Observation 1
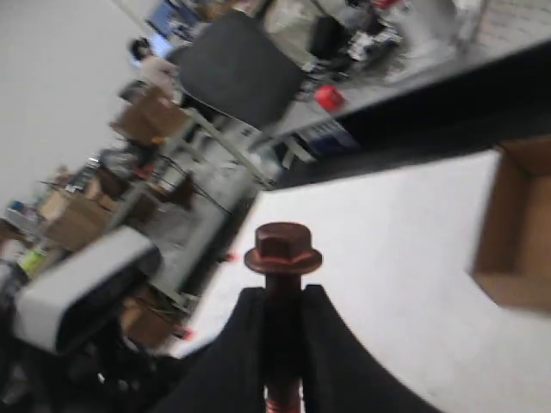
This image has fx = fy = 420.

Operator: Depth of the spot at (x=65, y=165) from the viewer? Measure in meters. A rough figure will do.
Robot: approx. 2.94 meters
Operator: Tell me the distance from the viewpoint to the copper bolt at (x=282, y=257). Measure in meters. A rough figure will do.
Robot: approx. 0.10 meters
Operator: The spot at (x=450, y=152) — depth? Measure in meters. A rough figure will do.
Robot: approx. 0.59 meters
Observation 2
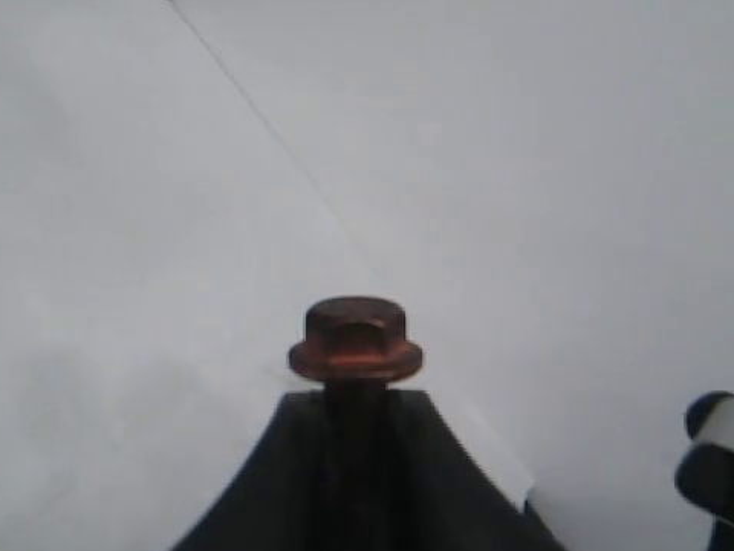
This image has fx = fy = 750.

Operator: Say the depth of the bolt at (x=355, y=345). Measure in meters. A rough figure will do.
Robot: approx. 0.11 meters
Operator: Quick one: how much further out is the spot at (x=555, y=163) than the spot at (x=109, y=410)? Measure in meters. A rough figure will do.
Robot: approx. 0.22 meters
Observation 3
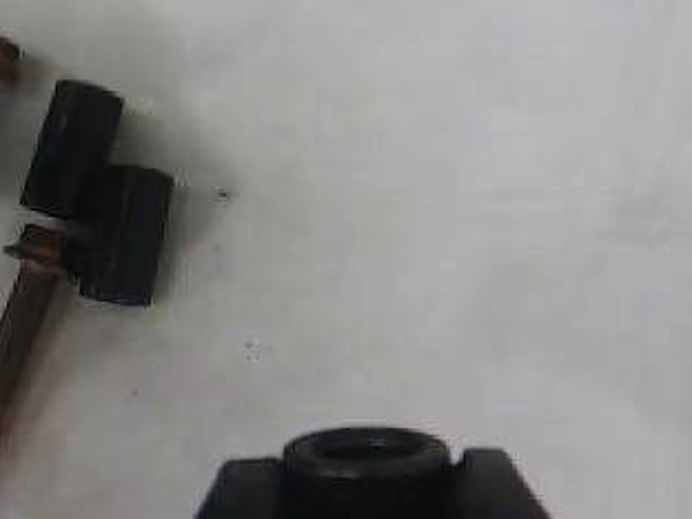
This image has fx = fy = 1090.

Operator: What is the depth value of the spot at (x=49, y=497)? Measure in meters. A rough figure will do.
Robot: approx. 0.28 meters
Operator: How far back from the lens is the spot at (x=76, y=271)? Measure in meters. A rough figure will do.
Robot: approx. 0.27 meters
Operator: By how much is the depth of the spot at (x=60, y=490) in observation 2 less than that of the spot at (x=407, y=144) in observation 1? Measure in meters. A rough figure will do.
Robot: 0.30 meters
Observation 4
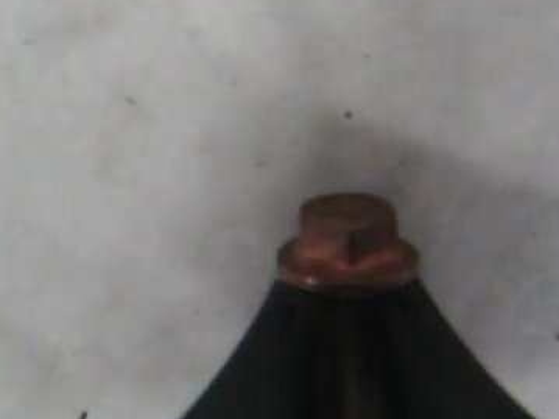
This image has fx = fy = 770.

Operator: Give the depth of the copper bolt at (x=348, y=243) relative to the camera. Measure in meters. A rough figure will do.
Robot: approx. 0.11 meters
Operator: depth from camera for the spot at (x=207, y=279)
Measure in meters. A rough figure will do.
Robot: approx. 0.13 meters
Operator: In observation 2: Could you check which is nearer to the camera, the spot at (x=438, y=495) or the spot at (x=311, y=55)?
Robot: the spot at (x=438, y=495)
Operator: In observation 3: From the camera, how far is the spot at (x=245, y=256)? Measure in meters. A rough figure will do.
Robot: approx. 0.28 meters
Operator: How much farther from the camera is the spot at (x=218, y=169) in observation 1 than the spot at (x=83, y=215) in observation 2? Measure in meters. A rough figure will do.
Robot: 2.08 meters
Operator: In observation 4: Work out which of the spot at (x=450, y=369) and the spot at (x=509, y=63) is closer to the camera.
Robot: the spot at (x=450, y=369)
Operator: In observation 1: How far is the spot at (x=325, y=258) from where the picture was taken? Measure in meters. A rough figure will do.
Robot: approx. 0.61 meters
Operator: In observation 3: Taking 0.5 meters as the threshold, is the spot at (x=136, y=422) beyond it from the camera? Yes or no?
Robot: no
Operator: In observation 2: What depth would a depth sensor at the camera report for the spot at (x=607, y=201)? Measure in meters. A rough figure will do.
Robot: approx. 0.62 meters
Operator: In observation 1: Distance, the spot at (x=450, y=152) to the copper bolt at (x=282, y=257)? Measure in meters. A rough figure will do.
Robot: approx. 0.55 meters
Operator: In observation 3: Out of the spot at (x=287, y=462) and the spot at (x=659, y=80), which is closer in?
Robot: the spot at (x=287, y=462)
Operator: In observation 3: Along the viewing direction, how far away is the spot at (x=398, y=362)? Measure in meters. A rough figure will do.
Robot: approx. 0.27 meters
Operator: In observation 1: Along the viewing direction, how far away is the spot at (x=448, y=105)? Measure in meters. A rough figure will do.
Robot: approx. 0.60 meters
